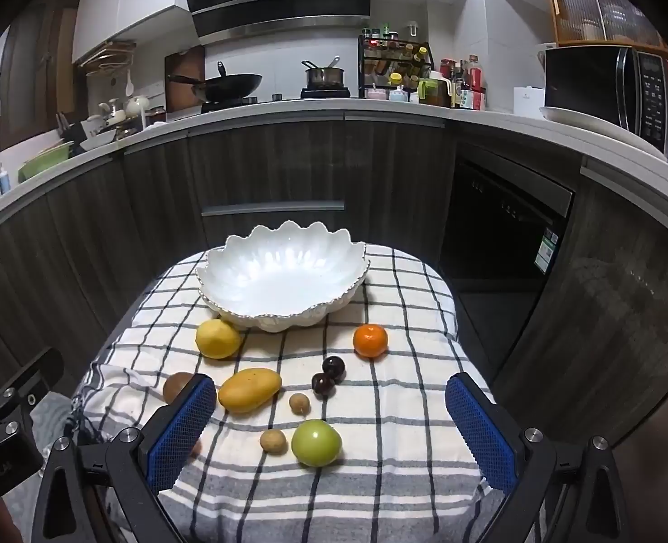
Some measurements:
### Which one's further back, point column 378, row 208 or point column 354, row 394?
point column 378, row 208

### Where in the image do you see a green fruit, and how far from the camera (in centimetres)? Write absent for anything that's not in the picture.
column 317, row 443, 22 cm

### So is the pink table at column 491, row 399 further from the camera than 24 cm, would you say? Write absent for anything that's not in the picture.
absent

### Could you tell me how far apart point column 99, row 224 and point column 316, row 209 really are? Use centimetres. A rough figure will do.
approximately 90 cm

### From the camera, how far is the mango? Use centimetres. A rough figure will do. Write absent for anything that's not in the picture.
approximately 28 cm

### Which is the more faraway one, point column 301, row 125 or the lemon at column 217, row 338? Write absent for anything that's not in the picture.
point column 301, row 125

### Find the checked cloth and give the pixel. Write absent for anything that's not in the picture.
column 394, row 380

